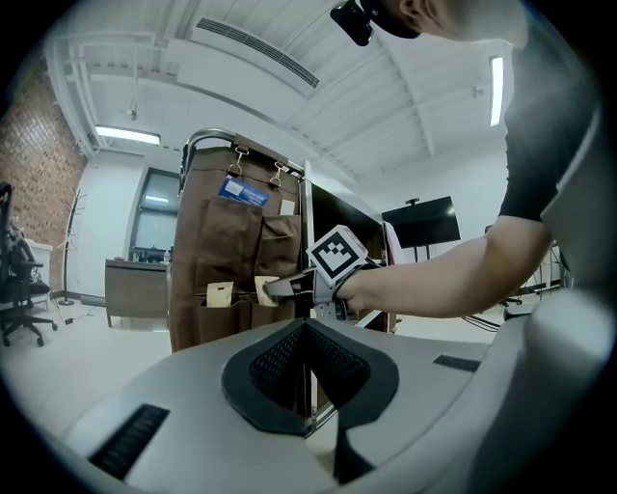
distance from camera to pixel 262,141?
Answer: 2024 mm
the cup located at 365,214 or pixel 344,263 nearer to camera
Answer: not in view
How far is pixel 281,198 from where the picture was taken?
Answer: 370 mm
